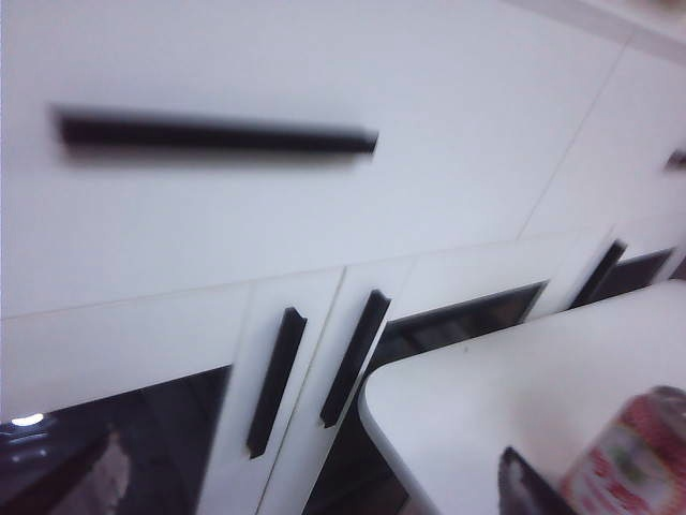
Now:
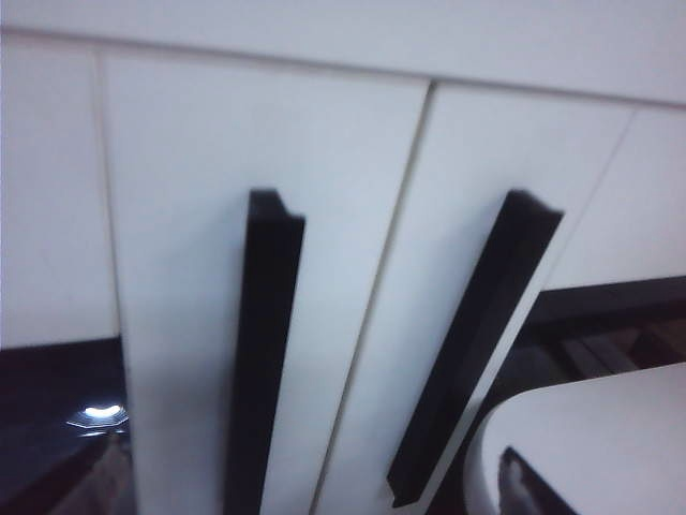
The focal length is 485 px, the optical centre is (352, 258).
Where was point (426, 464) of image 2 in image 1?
[340, 404]
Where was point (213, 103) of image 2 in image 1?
[279, 287]
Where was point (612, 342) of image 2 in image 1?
[422, 337]
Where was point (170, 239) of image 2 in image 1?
[258, 328]
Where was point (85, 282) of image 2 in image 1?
[228, 347]
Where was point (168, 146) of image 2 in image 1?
[264, 301]
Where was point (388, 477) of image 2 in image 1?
[321, 415]
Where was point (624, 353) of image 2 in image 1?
[428, 341]
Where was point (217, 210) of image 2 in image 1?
[274, 317]
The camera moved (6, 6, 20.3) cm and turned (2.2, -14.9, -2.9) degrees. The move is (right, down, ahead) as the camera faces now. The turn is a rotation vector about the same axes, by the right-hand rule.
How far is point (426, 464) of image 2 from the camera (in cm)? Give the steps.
Match in image 1: (340, 404)
Lens distortion: small
With the camera's turn undone = (340, 404) rotated by (-2.2, 14.9, 2.9) degrees = (461, 431)
Disparity in x = 461 - 426 = 35 px
Pixels from centre = 461 - 352 = 109 px
Depth = (focal length * move right - pixels from centre * move ahead) / disparity = (485 * 6 - 109 * 20.3) / 35 = (2910 - 2212.7) / 35 = 697.3 / 35 = 19.9 cm
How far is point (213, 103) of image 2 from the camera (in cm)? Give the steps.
Match in image 1: (279, 287)
Lens distortion: small
With the camera's turn undone = (279, 287) rotated by (-2.2, 14.9, 2.9) degrees = (404, 305)
Disparity in y = 305 - 103 = 202 px
Pixels from centre = 305 - 258 = 47 px
Depth = (focal length * move down - pixels from centre * move ahead) / disparity = (485 * 6 - 47 * 20.3) / 202 = (2910 - 954.1) / 202 = 1955.9 / 202 = 9.7 cm
